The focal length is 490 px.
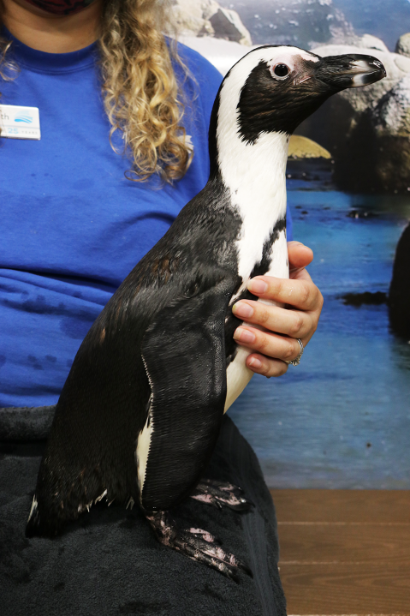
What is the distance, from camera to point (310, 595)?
0.99 metres

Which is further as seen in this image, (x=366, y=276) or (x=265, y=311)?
(x=366, y=276)

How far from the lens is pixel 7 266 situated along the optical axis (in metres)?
0.80

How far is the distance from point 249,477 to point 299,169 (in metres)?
0.84

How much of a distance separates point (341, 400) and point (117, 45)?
1.02 m

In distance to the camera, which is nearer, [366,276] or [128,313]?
[128,313]

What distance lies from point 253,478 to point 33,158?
2.24 ft

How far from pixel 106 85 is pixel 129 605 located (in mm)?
833

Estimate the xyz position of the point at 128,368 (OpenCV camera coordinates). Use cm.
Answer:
(-9, 7, 59)

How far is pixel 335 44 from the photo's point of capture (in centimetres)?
129

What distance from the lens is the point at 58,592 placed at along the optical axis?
1.77 feet

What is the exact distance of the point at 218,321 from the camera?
0.56m

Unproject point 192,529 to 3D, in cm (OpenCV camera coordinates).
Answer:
(-2, 29, 64)

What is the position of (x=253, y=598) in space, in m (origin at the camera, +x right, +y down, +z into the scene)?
(0.06, 0.33, 0.57)

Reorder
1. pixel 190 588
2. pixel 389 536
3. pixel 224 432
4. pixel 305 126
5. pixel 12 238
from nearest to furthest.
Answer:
pixel 190 588 → pixel 12 238 → pixel 224 432 → pixel 389 536 → pixel 305 126

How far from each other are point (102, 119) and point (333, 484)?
1.11 m

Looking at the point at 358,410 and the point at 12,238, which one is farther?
the point at 358,410

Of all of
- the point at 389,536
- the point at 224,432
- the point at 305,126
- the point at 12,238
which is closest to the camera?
the point at 12,238

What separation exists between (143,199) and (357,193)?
725 millimetres

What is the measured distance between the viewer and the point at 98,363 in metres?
0.62

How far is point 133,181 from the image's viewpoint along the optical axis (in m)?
0.87

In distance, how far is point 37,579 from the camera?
1.80ft

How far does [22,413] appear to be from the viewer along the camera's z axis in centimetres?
74
